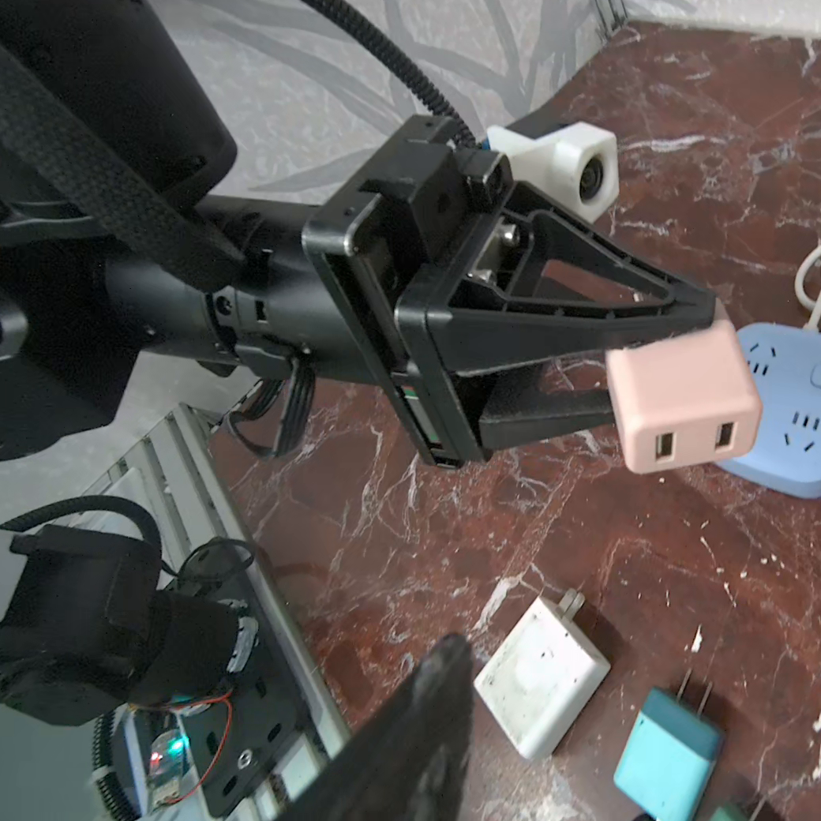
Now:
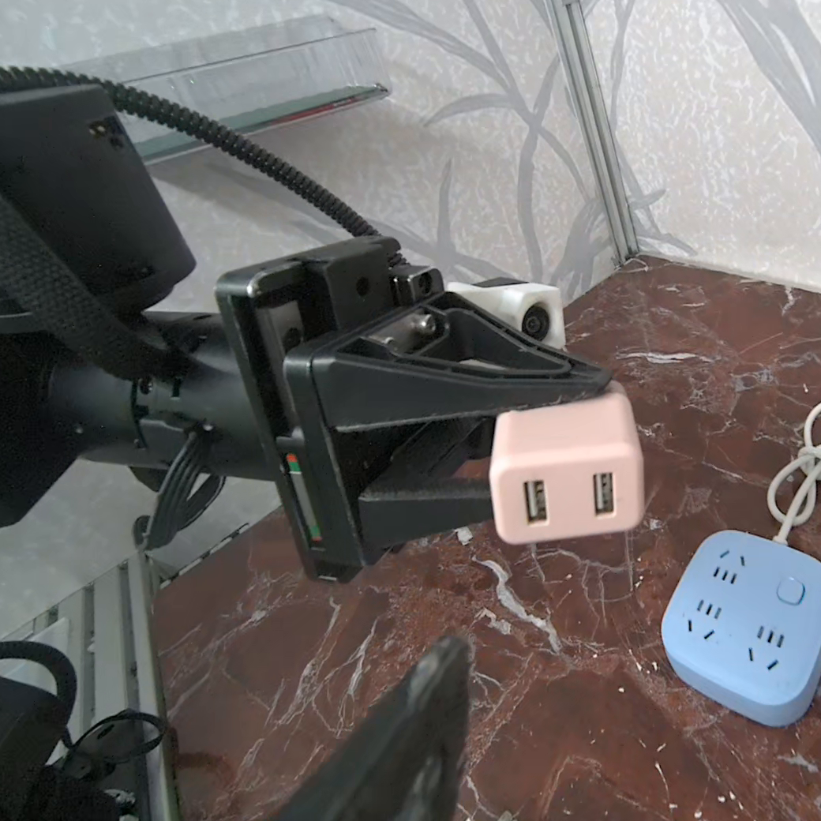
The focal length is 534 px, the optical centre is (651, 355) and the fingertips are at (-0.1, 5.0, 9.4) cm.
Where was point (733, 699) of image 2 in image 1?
[770, 479]
